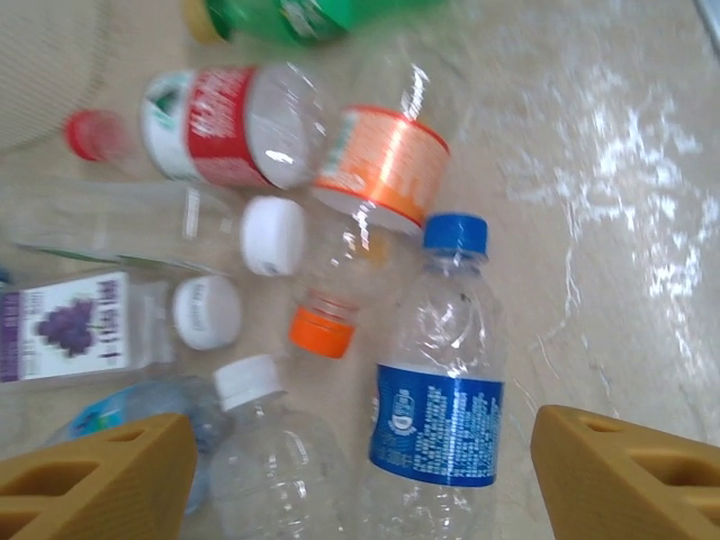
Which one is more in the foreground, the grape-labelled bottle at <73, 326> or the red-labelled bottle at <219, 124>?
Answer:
red-labelled bottle
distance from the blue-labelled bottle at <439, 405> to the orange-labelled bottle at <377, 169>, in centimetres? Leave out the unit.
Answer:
10.1
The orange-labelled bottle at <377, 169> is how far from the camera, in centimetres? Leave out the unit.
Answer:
19.0
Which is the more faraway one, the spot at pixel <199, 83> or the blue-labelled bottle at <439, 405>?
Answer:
spot at pixel <199, 83>
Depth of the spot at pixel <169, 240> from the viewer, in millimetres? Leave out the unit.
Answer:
221
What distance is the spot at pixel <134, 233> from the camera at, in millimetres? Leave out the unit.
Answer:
227
